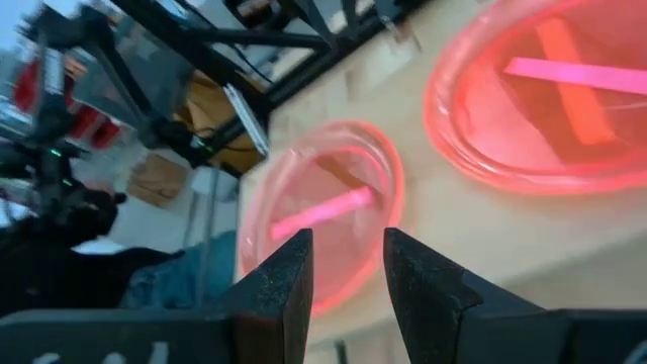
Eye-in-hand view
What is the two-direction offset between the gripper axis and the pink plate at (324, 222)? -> 9 millimeters left, 64 millimeters down
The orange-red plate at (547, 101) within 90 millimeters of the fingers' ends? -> no
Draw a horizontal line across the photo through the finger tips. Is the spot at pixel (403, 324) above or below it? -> below
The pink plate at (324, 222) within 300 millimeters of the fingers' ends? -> yes
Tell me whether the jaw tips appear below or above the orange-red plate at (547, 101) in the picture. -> below
